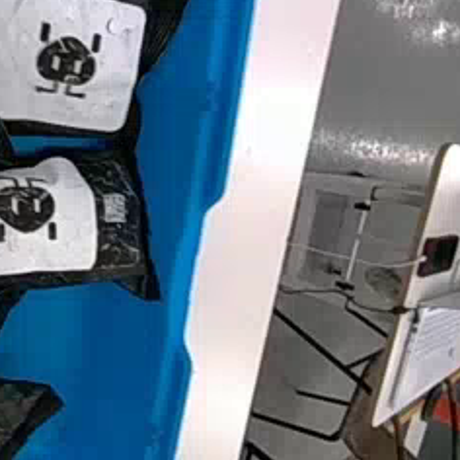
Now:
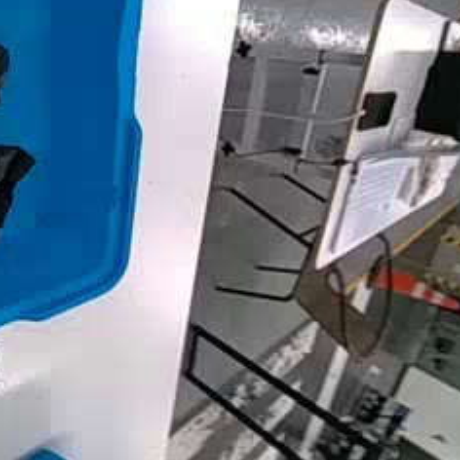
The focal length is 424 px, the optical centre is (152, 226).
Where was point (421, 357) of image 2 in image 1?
out of view
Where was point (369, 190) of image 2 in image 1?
[431, 337]
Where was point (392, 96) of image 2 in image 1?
[454, 240]
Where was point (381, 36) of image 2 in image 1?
[441, 181]
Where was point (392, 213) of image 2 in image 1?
[457, 358]
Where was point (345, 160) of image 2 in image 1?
[405, 308]
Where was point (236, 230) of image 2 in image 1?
[274, 347]
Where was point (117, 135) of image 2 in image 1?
[162, 366]
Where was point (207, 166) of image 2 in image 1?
[258, 344]
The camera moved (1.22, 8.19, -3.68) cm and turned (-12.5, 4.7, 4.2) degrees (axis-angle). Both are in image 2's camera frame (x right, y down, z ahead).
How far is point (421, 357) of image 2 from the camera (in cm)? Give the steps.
Match in image 1: out of view, so can't triangulate
Depth by eye: about 946.7 cm
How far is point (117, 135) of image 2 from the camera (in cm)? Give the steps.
Match in image 1: (162, 366)
Lens distortion: small
With the camera's turn undone = (162, 366) rotated by (12.5, -4.7, -4.2) degrees = (134, 269)
Parallax in y = 269 - 135 = 134 px
Pixels from centre = 269 - 226 = 43 px
Depth = (focal length * move down - pixels from centre * move ahead) / parallax = (424 * 8.19 - 43 * (-3.68)) / 134 = (3472.56 - (-158.24)) / 134 = 3630.8 / 134 = 27.1 cm
